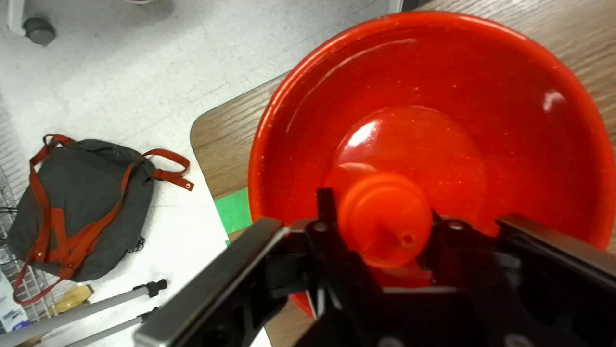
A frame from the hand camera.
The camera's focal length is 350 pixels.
Is the surface at x=327, y=177 or is the surface at x=362, y=276 the farther one from the camera? Answer in a sentence. The surface at x=327, y=177 is more distant.
How far off is the gray bag from whoever took this picture? I need it in inches. Tell me briefly. Not visible? Then just say 'absent'. 38.3 inches.
Checking: how far is the surface at x=485, y=216 from my camera right now? I need it in inches. Answer in a sentence. The depth is 8.0 inches.
